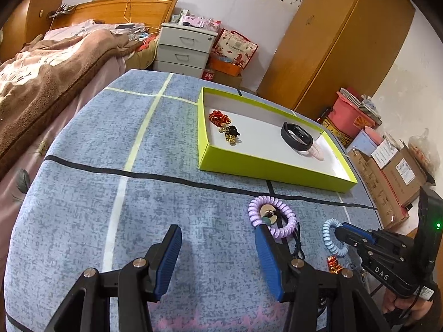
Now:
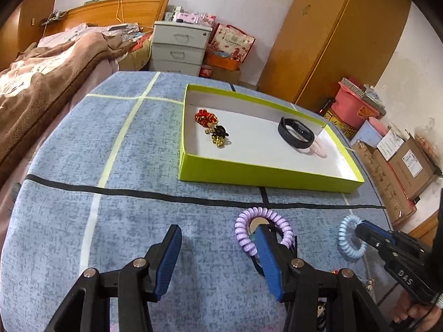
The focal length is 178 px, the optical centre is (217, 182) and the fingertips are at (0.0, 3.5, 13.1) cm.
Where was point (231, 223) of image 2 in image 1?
[244, 207]
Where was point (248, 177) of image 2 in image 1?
[258, 170]
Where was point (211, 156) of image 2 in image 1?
[229, 149]
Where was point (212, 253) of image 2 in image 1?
[229, 232]
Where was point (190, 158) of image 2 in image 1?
[212, 149]
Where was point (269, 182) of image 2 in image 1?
[275, 176]
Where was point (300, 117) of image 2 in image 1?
[300, 123]
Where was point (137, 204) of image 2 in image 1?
[163, 186]
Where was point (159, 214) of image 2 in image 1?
[183, 196]
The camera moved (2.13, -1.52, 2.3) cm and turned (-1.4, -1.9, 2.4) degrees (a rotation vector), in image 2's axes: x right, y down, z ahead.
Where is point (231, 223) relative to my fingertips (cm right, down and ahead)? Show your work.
Match in image 1: (244, 207)
Lens distortion: small
Corrected for the turn = (244, 207) rotated by (1.4, 1.9, -2.4) degrees = (251, 201)
Disparity in y = 201 − 223 = -22 px
Pixels from centre = 201 − 182 = 19 px
Depth = (focal length × move down − pixels from centre × move ahead) ÷ disparity = (178 × (-1.52) − 19 × 2.3) ÷ (-22) = (-270.56 − 43.7) ÷ (-22) = -314.26 ÷ (-22) = 14.3 cm
Right of the camera = (x − centre x) × depth ÷ focal length = (231 − 217) × 14.3 ÷ 178 = 1.1 cm
Down from the camera = (y − centre y) × depth ÷ focal length = (223 − 182) × 14.3 ÷ 178 = 3.3 cm
Offset = (right, down, depth) − fingertips = (1.1, 3.3, 14.3) − (0.0, 3.5, 13.1) = (1.1, -0.2, 1.2) cm
Between the fingers? maybe
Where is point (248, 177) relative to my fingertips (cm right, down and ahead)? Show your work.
Match in image 1: (258, 170)
Lens distortion: small
Corrected for the turn = (258, 170) rotated by (1.4, 1.9, -2.4) degrees = (264, 164)
Disparity in x = 264 − 248 = 16 px
Pixels from centre = 264 − 217 = 47 px
Depth = (focal length × move right − pixels from centre × move ahead) ÷ disparity = (178 × 2.13 − 47 × 2.3) ÷ 16 = (379.14 − 108.1) ÷ 16 = 271.04 ÷ 16 = 16.9 cm
Right of the camera = (x − centre x) × depth ÷ focal length = (248 − 217) × 16.9 ÷ 178 = 2.9 cm
Down from the camera = (y − centre y) × depth ÷ focal length = (177 − 182) × 16.9 ÷ 178 = -0.5 cm
Offset = (right, down, depth) − fingertips = (2.9, -0.5, 16.9) − (0.0, 3.5, 13.1) = (2.9, -4.0, 3.8) cm
Between the fingers? no
